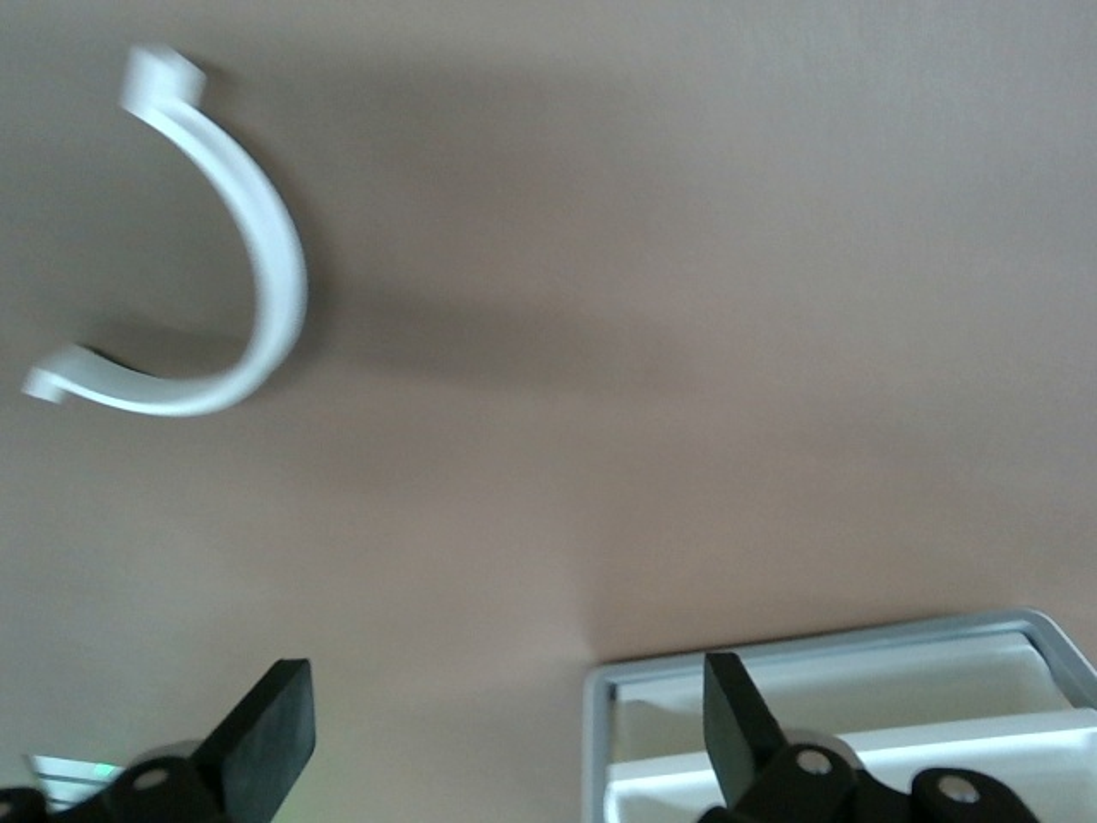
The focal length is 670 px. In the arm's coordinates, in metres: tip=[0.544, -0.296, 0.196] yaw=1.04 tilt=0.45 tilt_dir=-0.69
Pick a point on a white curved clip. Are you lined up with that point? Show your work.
White curved clip: pixel (161, 90)
Going straight down, the gripper lands at: (561, 340)
Error right in the picture ≈ -0.167 m
Error up in the picture ≈ 0.118 m
Picture right, in the arm's axes = (cos(yaw), sin(yaw)) = (cos(1.04), sin(1.04)) = (0.506, 0.862)
Picture up, in the arm's axes = (-sin(yaw), cos(yaw)) = (-0.862, 0.506)
Move = error right × picture right + error up × picture up = -0.167 × (0.506, 0.862) + 0.118 × (-0.862, 0.506) = (-0.186, -0.084) m
New position = tip + move = (0.544, -0.296) + (-0.186, -0.084) = (0.358, -0.380) m
Distance to move = √((-0.186)² + (-0.084)²) = 0.204 m
Lined up (within 0.02 m)? 0.204 ≥ 0.02, so no
